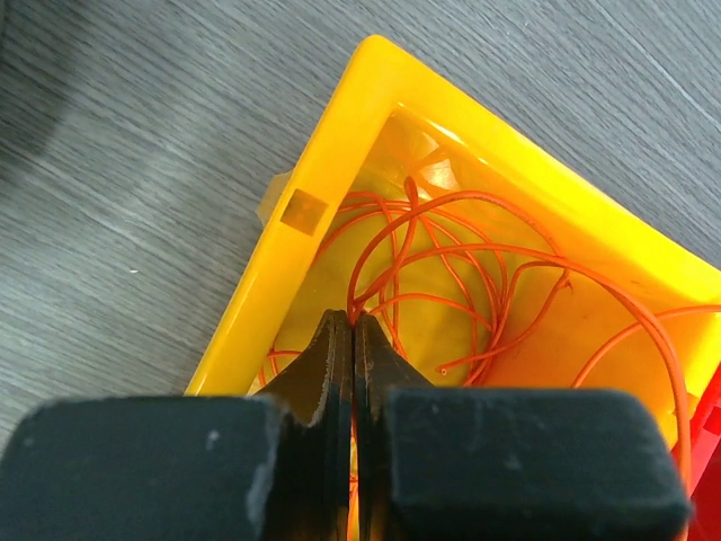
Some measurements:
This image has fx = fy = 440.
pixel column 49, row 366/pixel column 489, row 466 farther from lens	Pixel column 49, row 366.
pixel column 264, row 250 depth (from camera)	80 mm.
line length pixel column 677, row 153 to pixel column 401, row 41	136 mm.
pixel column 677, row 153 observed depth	195 mm.
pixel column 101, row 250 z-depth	145 mm.
